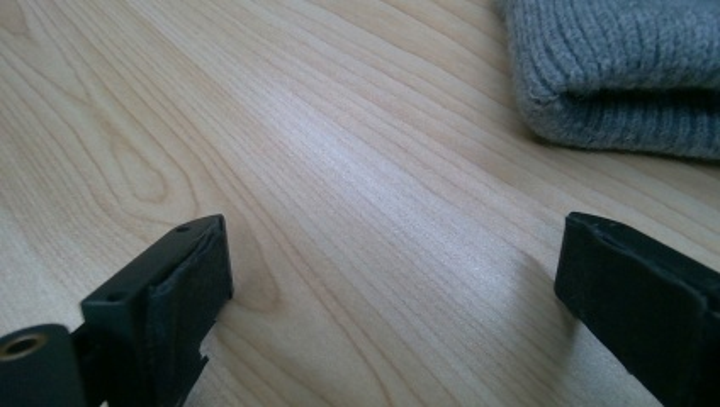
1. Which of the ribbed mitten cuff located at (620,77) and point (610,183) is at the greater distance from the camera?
point (610,183)
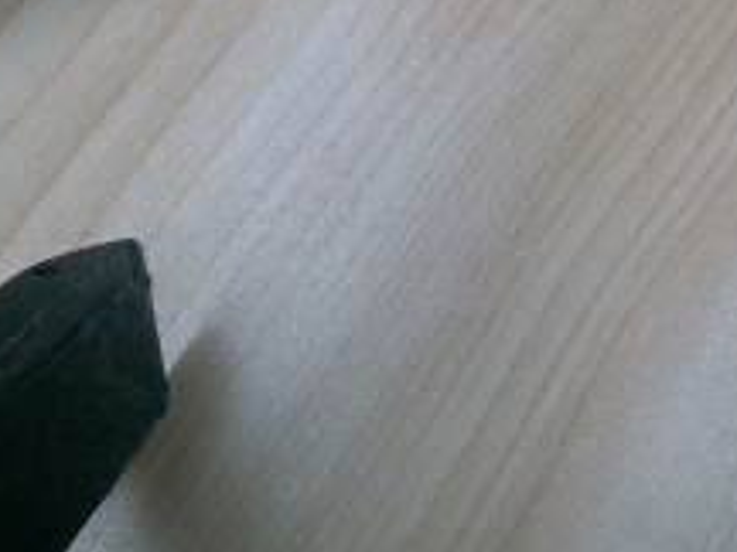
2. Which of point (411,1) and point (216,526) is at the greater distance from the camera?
point (411,1)
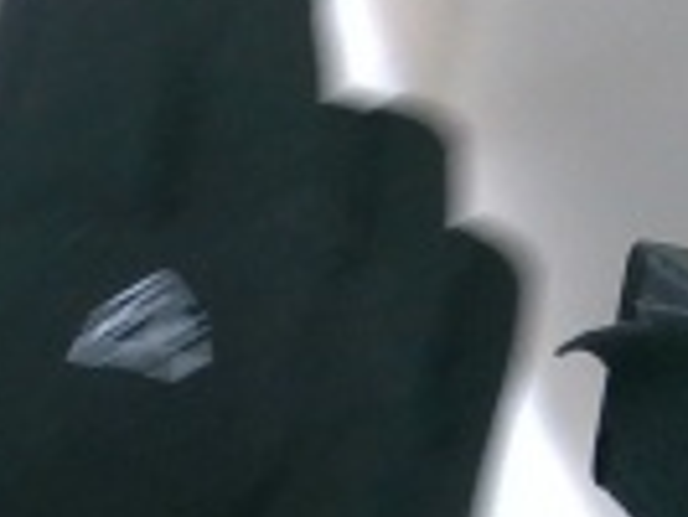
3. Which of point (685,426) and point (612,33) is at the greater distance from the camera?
point (612,33)
